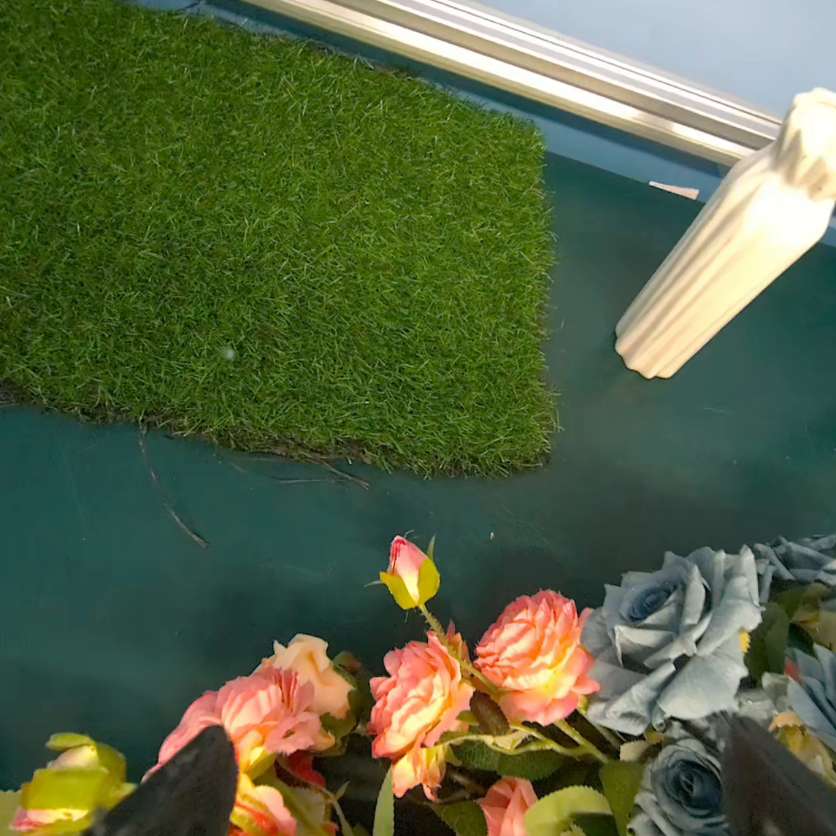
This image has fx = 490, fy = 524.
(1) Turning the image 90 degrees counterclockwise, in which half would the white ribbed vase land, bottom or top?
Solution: top
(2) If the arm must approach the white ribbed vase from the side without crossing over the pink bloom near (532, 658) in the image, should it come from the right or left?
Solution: right
